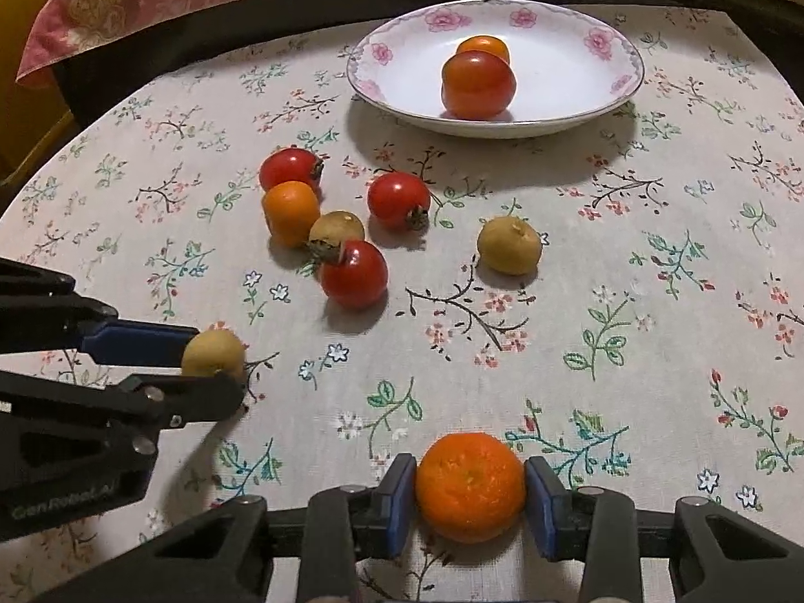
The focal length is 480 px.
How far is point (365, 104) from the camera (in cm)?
27.9
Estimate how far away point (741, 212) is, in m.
0.224
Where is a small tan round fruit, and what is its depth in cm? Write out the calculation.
Position in the image: (508, 243)
Endpoints: (480, 233), (539, 257)
Apparent size = sqrt((539 - 480)^2 + (257 - 233)^2) = 64 px
Actual size ≈ 2.7 cm
Distance = focal length * actual size / apparent size = 480 * 2.7 / 64 = 20.2 cm
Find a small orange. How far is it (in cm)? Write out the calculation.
Position in the image: (469, 485)
Endpoints: (470, 432), (470, 543)
Apparent size = 543 - 432 = 111 px
Actual size ≈ 3.2 cm
Distance = focal length * actual size / apparent size = 480 * 3.2 / 111 = 13.8 cm
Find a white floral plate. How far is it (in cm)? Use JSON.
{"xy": [577, 68], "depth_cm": 27.7}
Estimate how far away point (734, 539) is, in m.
0.075
